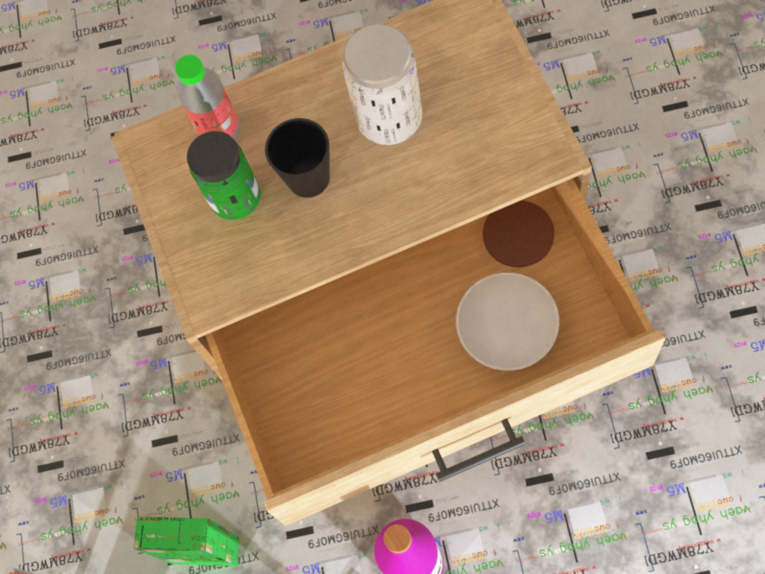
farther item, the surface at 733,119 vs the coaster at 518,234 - the surface at 733,119
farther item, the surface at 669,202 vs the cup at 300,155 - the surface at 669,202
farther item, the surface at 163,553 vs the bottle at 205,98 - the surface at 163,553
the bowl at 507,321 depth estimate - 1.4 metres
